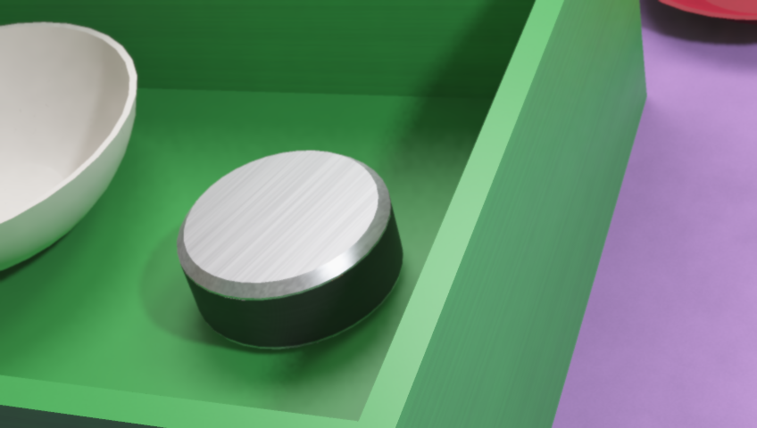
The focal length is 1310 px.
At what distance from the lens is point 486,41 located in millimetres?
572

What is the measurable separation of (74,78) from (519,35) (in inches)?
8.43

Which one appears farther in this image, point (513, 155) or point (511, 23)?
point (511, 23)

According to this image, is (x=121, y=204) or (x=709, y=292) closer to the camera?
(x=709, y=292)

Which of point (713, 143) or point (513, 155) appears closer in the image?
point (513, 155)

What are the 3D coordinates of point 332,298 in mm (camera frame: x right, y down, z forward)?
(-17, 31, 480)

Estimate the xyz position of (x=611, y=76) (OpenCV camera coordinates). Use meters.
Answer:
(0.089, -0.053, 0.501)

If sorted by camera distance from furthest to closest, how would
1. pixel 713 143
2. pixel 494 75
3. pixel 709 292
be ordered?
pixel 494 75
pixel 713 143
pixel 709 292

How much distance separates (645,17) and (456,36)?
0.347ft

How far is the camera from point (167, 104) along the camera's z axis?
2.111ft

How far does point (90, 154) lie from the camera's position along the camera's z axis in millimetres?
607

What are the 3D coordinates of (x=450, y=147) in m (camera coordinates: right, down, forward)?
(0.031, -0.029, 0.571)

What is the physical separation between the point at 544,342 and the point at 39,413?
0.172 m

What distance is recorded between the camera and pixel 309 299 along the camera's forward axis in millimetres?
476

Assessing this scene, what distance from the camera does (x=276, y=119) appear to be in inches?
24.22

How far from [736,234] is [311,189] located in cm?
16.4

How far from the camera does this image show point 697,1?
611mm

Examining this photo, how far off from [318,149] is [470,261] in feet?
0.825

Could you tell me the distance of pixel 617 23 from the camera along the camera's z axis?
50.6 centimetres

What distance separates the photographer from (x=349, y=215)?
0.494m

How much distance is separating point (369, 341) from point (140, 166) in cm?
17.3

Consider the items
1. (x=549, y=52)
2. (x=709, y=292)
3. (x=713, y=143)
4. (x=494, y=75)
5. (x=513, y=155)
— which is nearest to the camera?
(x=513, y=155)

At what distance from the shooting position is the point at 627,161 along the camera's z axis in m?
0.542
